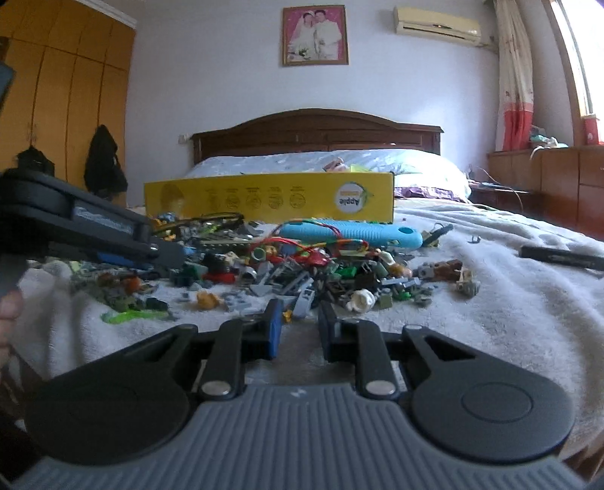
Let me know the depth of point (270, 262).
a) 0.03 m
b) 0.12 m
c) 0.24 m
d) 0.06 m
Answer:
c
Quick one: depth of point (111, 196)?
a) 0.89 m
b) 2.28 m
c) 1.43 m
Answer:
b
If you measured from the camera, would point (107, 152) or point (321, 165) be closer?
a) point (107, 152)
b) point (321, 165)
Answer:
b
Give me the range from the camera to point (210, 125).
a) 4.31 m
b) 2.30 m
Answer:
b
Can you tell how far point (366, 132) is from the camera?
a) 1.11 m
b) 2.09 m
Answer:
b
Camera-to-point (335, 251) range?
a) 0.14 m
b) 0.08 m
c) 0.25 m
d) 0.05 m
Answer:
c
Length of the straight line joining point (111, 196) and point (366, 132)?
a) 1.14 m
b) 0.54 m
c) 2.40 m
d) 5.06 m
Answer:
c
